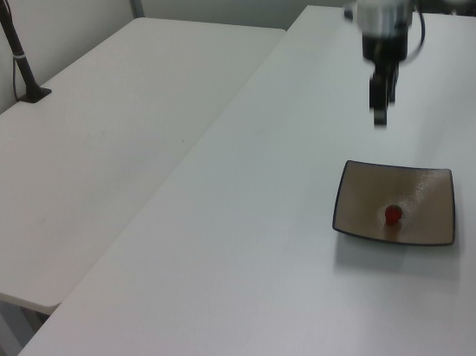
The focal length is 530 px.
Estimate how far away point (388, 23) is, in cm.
83.0
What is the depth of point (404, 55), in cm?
87.9
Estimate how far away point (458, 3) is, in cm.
72.5
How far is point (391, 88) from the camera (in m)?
0.897
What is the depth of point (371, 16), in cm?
83.4
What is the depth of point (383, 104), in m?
0.875
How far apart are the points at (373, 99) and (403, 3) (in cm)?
15.8
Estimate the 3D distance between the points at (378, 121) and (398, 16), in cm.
18.4
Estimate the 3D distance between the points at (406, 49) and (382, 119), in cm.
12.4
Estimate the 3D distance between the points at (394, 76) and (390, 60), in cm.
3.8
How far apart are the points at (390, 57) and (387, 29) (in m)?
0.053
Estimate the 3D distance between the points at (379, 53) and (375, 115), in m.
0.108
